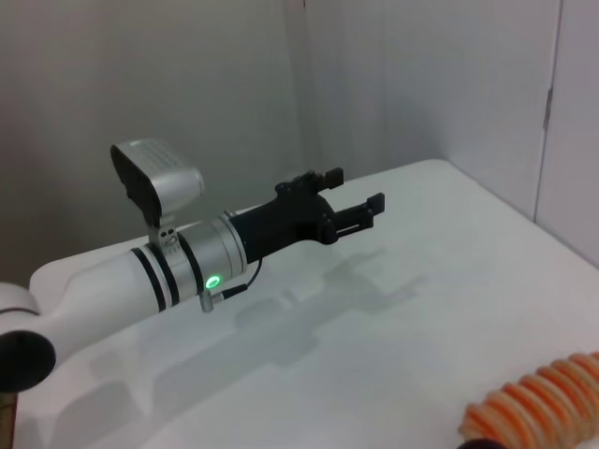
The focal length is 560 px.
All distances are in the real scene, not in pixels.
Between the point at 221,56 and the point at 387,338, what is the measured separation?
2.518 ft

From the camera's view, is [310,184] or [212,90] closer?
[310,184]

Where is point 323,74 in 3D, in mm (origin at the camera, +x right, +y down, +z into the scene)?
(36, -308, 1154)

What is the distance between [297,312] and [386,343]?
0.102 metres

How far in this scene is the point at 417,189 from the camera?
0.783m

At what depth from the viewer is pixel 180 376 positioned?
53.7cm

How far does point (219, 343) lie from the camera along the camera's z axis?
0.568 m

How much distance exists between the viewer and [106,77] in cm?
105.0

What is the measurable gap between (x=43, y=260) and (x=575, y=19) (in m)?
1.056

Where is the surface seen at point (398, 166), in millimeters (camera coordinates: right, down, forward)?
(159, -103, 976)

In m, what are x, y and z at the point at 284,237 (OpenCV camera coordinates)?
(-0.019, 0.010, 0.501)

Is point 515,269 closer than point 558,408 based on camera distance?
No

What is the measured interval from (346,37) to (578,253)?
563 millimetres

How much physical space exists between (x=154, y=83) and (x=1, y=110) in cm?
27.0

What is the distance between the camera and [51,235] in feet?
3.801

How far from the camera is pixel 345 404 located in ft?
1.605

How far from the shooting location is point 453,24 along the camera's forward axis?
0.707m

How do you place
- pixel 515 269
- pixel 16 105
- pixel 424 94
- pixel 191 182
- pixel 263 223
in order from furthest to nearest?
pixel 16 105 > pixel 424 94 > pixel 515 269 > pixel 263 223 > pixel 191 182

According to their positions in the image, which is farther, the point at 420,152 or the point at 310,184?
the point at 420,152

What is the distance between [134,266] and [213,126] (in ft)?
2.647

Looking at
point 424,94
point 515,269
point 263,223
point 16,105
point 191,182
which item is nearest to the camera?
point 191,182

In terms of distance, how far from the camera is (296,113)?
4.156 ft

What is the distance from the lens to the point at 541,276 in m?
0.603
